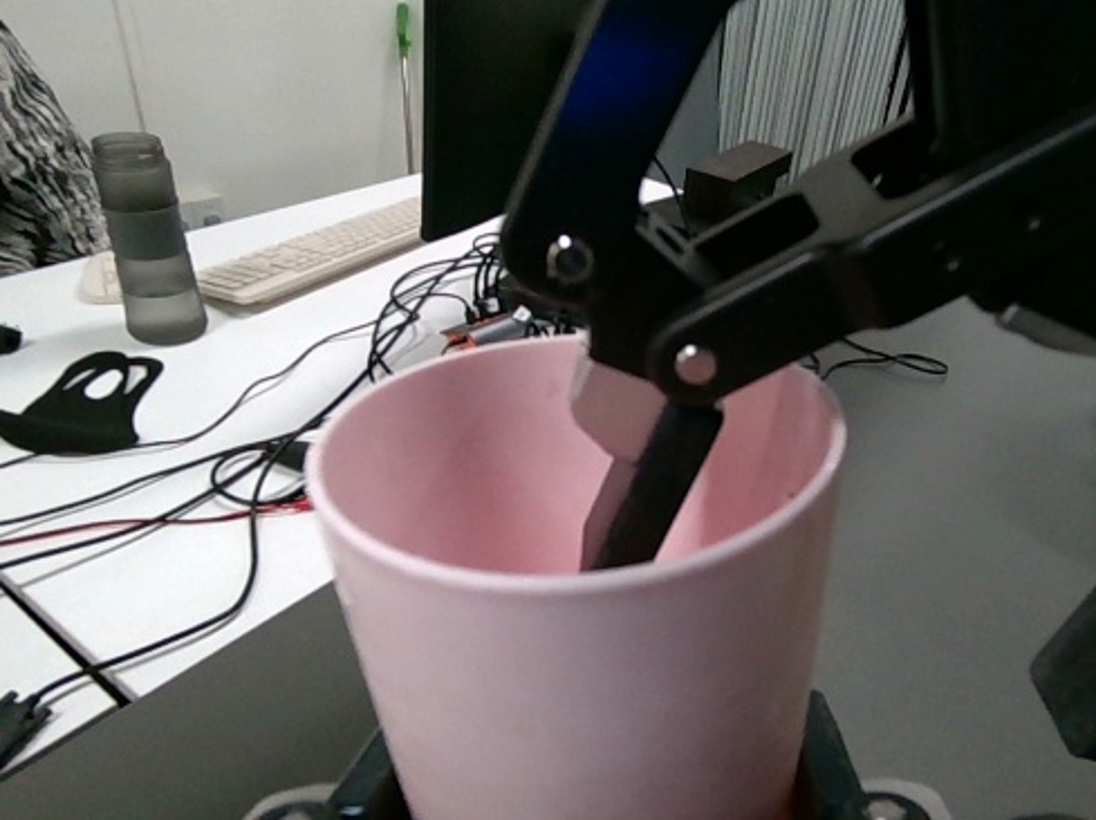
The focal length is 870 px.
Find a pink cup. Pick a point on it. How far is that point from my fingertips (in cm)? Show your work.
Where the fingertips would meet: at (616, 770), depth ≈ 16.4 cm
Pink cup: at (597, 729), depth ≈ 9.1 cm
Ahead = object depth - fingertip depth = 9.1 - 16.4 = -7.3 cm
Right of the fingertips ≈ 0.3 cm
Down from the fingertips ≈ -3.2 cm
Total distance = √(ahead² + right² + down²) = √((-7.3)² + 0.3² + (-3.2)²) = 8.0 cm
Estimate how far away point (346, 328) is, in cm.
102.4
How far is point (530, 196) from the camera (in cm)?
10.1
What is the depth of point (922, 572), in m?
0.77
